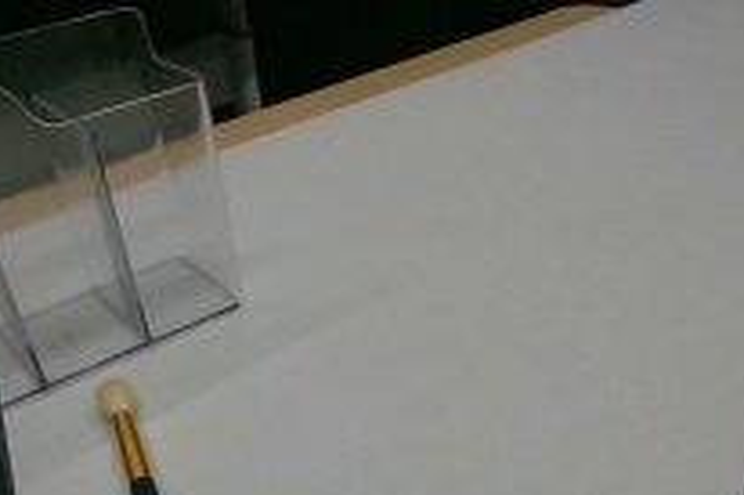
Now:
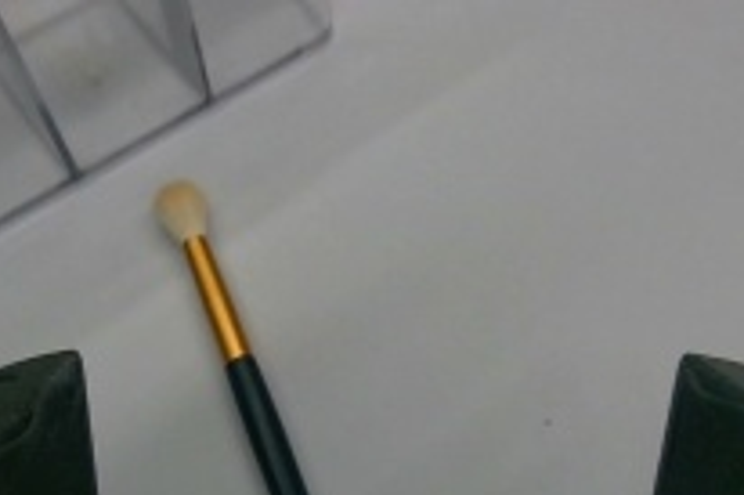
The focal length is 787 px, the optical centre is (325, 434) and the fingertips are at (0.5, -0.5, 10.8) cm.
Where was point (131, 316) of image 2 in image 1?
[68, 468]
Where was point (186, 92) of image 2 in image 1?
[133, 337]
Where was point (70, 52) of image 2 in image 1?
[57, 322]
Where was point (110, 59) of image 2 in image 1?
[84, 324]
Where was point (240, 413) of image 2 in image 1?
out of view
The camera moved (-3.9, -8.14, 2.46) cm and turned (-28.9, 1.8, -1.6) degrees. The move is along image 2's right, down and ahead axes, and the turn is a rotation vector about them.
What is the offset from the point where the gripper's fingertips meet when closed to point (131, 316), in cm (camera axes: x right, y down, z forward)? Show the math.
In image 1: (68, 468)
Lens distortion: small
Corrected for the turn = (68, 468) rotated by (28.9, -1.8, 1.6) degrees = (12, 32)
Parallax in y = 32 - 316 = -284 px
Pixels from centre = 32 - 434 = -402 px
Depth = (focal length · move down - pixels from centre · move ahead) / parallax = (787 · (-8.14) - (-402) · 2.46) / (-284) = (-6406.18 - (-988.92)) / (-284) = -5417.26 / (-284) = 19.1 cm
Right of the camera = (x - centre x) · depth / focal length = (131 - 325) · 19.1 / 787 = -4.7 cm
Down from the camera = (y - centre y) · depth / focal length = (316 - 434) · 19.1 / 787 = -2.9 cm
From the fingertips = (right, down, depth) - fingertips = (-4.7, -2.9, 19.1) - (0.5, -0.5, 10.8) = (-5.2, -2.4, 8.3) cm
Would closing now pinch that exact spot? no
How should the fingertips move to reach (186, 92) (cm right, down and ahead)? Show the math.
In image 1: (133, 337)
Lens distortion: small
Corrected for the turn = (133, 337) rotated by (28.9, -1.8, 1.6) degrees = (69, -148)
Parallax in y = -148 - 92 = -240 px
Pixels from centre = -148 - 434 = -582 px
Depth = (focal length · move down - pixels from centre · move ahead) / parallax = (787 · (-8.14) - (-582) · 2.46) / (-240) = (-6406.18 - (-1431.72)) / (-240) = -4974.46 / (-240) = 20.7 cm
Right of the camera = (x - centre x) · depth / focal length = (186 - 325) · 20.7 / 787 = -3.7 cm
Down from the camera = (y - centre y) · depth / focal length = (92 - 434) · 20.7 / 787 = -9.0 cm
From the fingertips = (right, down, depth) - fingertips = (-3.7, -9.0, 20.7) - (0.5, -0.5, 10.8) = (-4.2, -8.5, 9.9) cm
Would closing now pinch that exact spot? no
